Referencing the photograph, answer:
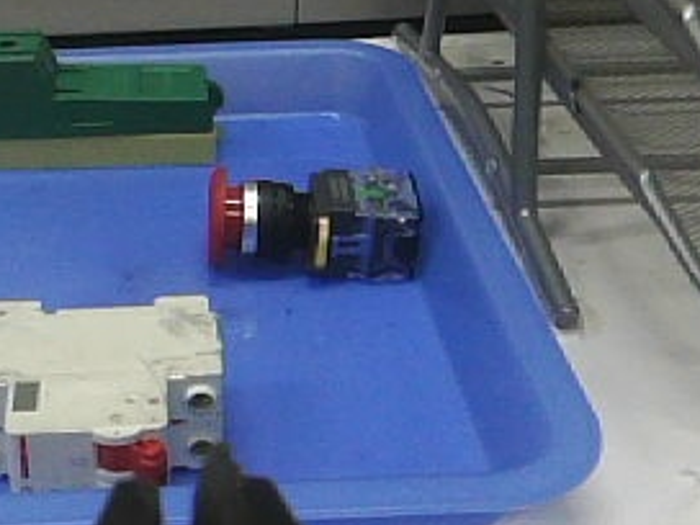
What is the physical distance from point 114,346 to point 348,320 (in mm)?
107

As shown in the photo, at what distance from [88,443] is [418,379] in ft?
0.409

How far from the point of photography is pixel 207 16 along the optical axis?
2.201 ft

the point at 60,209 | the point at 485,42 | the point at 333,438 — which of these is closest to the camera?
the point at 333,438

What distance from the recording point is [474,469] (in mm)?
378

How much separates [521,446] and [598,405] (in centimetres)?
5.8

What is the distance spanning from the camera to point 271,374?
0.415m

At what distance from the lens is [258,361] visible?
420mm

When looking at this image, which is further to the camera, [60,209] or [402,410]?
[60,209]

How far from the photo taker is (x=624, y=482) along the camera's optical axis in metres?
0.382

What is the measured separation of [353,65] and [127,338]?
256mm

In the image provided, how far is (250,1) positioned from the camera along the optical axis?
26.41 inches

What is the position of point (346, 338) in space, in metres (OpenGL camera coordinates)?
(-0.001, -0.026, -0.434)

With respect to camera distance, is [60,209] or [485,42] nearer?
[60,209]

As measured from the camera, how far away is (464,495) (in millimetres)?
331

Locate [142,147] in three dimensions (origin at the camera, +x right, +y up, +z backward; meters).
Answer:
(-0.089, 0.049, -0.535)

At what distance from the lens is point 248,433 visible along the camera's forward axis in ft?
1.276

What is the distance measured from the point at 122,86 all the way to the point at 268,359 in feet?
0.566

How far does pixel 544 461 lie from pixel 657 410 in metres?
0.084

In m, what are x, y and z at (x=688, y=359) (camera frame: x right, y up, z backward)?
(0.112, -0.032, -0.439)

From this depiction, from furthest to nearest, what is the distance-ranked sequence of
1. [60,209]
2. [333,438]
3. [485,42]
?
[485,42], [60,209], [333,438]

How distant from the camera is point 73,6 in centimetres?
65.3

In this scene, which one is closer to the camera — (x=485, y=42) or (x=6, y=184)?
(x=6, y=184)
